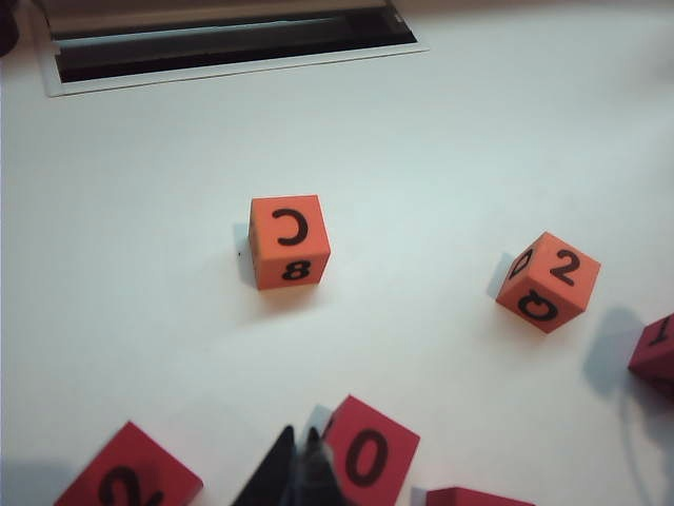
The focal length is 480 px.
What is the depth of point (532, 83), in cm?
56.9
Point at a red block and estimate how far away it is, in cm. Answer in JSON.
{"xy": [134, 473], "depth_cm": 25.2}
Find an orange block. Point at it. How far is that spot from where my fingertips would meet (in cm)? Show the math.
Where the fingertips would meet: at (299, 446), depth ≈ 9.5 cm
Orange block: at (549, 284), depth ≈ 36.8 cm
Forward = object depth − fingertip depth = 36.8 − 9.5 = 27.3 cm
Right of the fingertips ≈ 16.5 cm
Down from the fingertips ≈ -1.5 cm
Total distance = √(forward² + right² + down²) = √(27.3² + 16.5² + (-1.5)²) = 31.9 cm
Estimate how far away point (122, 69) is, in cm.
45.0
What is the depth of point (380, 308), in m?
0.386
